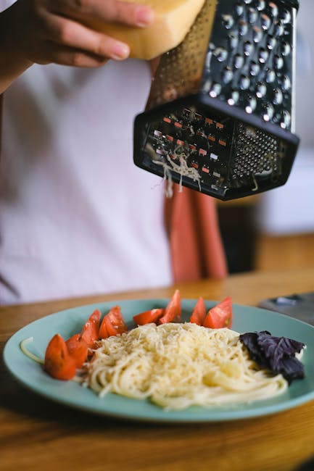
Prompt: Does the tomato wedge located at <59, 359> measure wider than 0.012 meters across? (Y/N)
Response: Y.

Prompt: how far is it the tomato wedge located at <59, 359> to the purple basil leaf located at <275, 353>
Response: 0.184 meters.

Prompt: How big is the spaghetti located at <180, 367> along its longest side?
Response: 0.163 meters.

